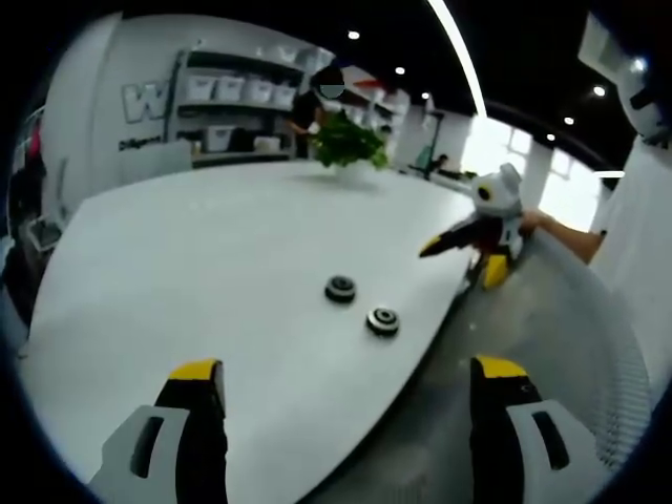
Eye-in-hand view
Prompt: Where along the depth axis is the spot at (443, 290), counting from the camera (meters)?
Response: roughly 0.37 m

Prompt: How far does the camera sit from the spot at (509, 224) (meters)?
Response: roughly 0.25 m

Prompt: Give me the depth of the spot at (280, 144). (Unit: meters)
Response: roughly 2.72 m

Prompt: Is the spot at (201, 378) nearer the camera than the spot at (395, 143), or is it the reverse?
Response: the spot at (201, 378)

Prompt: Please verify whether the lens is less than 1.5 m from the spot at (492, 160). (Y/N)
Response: N

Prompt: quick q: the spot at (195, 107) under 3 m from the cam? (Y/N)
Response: Y

